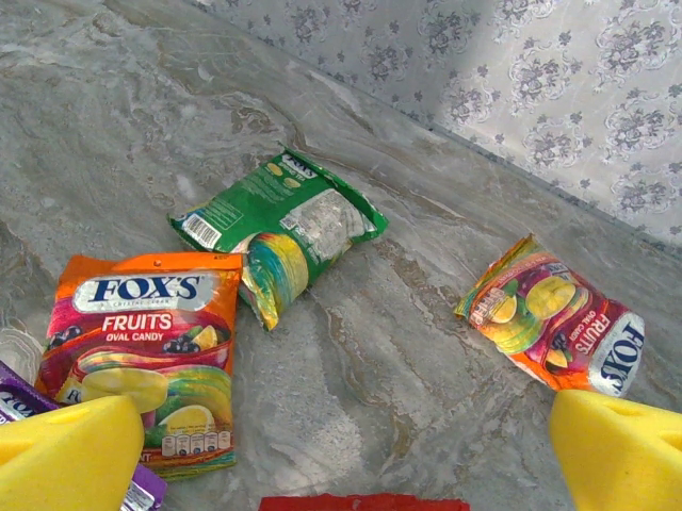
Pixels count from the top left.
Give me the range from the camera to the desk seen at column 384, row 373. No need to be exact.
0.33 metres
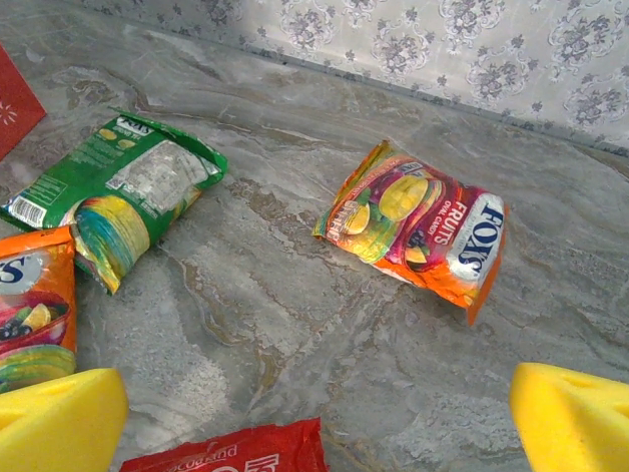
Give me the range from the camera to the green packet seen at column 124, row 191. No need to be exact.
0.31 metres
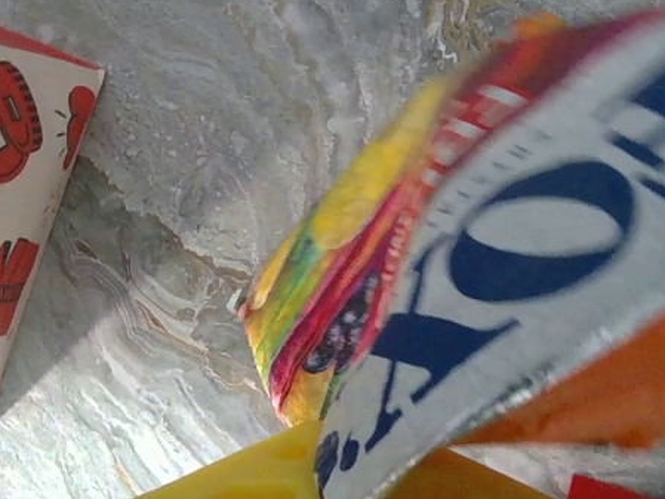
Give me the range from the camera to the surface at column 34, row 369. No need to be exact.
0.30 metres
